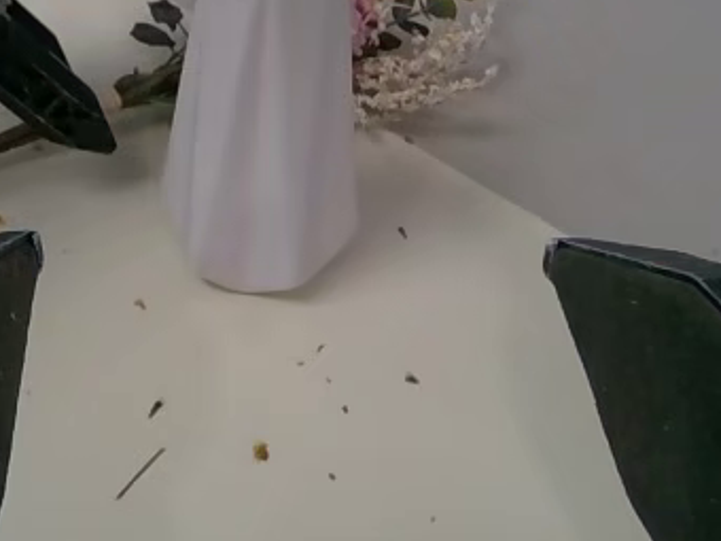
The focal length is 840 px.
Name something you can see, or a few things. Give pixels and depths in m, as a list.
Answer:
- tall vase (264, 90): 0.275 m

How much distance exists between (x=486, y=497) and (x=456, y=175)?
0.159 m

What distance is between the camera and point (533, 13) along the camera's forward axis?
0.514 meters

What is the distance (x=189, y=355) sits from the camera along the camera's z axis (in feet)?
1.050

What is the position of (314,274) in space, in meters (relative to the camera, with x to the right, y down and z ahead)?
(-0.019, 0.001, 0.343)

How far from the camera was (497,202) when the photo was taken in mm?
403

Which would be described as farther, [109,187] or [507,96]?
[507,96]

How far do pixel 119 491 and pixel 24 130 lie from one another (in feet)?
0.594

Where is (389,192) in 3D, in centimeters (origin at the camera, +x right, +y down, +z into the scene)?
(1.3, -3.7, 39.4)

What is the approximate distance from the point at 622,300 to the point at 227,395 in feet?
0.772

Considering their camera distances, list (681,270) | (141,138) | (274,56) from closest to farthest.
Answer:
(681,270) → (274,56) → (141,138)

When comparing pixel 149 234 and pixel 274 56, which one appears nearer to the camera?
pixel 274 56

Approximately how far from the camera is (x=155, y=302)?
33.3 cm

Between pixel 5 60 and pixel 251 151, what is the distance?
0.378ft

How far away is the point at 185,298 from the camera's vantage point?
0.337 meters

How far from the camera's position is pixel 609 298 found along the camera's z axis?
3.77 inches

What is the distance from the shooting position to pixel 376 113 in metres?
0.428

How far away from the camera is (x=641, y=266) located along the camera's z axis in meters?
0.090
